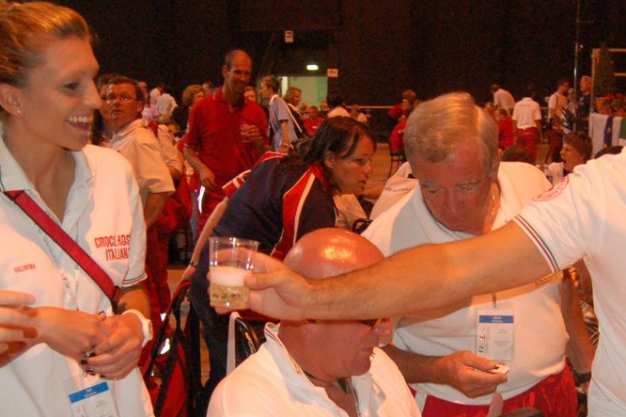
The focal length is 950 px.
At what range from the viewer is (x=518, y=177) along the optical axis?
129 inches

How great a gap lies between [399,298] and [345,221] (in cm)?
321

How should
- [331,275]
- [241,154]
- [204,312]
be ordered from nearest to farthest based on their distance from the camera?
[331,275] → [204,312] → [241,154]

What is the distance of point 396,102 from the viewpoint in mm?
21194

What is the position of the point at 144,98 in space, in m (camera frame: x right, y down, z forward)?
(-1.27, -0.82, 7.47)

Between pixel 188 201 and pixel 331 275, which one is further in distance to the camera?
pixel 188 201

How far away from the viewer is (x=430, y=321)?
9.65 feet

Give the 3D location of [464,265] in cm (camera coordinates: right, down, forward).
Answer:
(34, 13, 212)

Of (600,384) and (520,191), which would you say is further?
(520,191)

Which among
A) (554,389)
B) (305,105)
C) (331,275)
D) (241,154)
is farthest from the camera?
(305,105)

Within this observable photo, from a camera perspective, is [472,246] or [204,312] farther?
[204,312]

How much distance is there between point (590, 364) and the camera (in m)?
3.18

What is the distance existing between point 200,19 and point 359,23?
10.8 ft

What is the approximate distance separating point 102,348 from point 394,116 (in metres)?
16.8

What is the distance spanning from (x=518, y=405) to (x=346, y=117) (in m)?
2.01

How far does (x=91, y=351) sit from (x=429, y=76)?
19.3 m

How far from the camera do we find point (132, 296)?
2.44 m

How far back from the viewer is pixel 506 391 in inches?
112

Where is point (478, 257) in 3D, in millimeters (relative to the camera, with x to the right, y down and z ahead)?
(378, 112, 2142)

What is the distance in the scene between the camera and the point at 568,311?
313 centimetres

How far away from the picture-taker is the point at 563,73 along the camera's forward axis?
21.4m

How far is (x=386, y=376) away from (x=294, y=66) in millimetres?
18391

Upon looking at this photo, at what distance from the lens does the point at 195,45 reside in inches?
790
